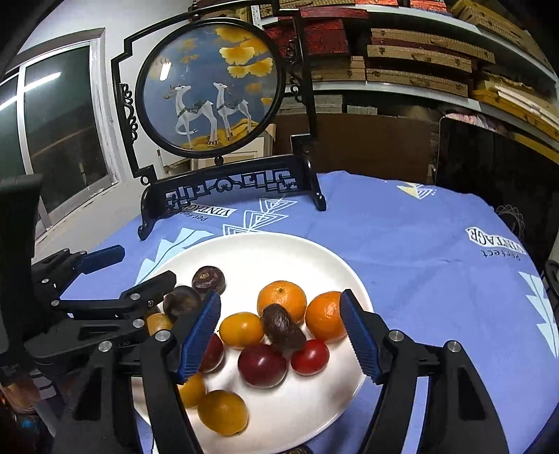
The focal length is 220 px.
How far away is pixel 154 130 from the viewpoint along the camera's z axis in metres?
0.34

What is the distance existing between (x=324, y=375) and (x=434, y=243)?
0.25 meters

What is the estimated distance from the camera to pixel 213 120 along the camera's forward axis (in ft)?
1.17

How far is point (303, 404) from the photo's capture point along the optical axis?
129 mm

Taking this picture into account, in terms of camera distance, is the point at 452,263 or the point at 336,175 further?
the point at 336,175

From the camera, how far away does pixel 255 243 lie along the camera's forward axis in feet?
0.93

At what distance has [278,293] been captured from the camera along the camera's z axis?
18.4cm

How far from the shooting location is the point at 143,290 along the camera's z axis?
4.85 inches

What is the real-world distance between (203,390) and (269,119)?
417mm

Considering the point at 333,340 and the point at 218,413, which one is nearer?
the point at 218,413

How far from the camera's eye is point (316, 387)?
0.460 ft

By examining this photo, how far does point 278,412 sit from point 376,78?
1.17 metres

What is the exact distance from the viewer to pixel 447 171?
0.73 metres

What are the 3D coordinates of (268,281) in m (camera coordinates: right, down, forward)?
(-0.014, 0.051, 0.250)

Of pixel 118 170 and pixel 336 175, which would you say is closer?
pixel 336 175

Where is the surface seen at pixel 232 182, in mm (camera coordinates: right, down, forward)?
(-101, -116, 433)

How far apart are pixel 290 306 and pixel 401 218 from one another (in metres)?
0.28
